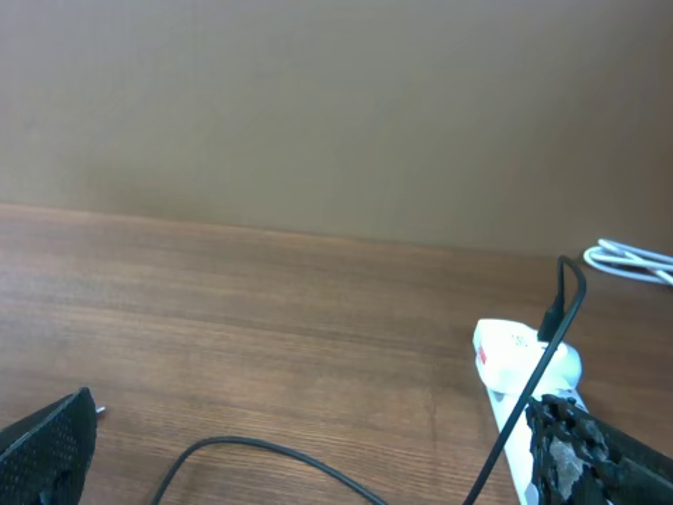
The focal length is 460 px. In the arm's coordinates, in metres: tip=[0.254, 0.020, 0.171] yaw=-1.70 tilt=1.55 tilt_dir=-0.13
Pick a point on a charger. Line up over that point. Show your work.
Charger: at (553, 324)
Spot straight below the gripper: below the picture
Offset right in the picture: about 0.182 m
Offset up in the picture: about 0.210 m
Picture right, in the arm's axes = (cos(yaw), sin(yaw)) = (cos(-1.70), sin(-1.70)) = (-0.129, -0.992)
Picture up, in the arm's axes = (-sin(yaw), cos(yaw)) = (0.992, -0.129)
Move = offset right * picture right + offset up * picture up = 0.182 * (-0.129, -0.992) + 0.210 * (0.992, -0.129) = (0.185, -0.208) m
New position = tip + move = (0.254, 0.020) + (0.185, -0.208) = (0.439, -0.188) m
Distance to move = sqrt(0.185^2 + (-0.208)^2) = 0.278 m
Already lined up (within 0.02 m)? 0.278 >= 0.02, so no
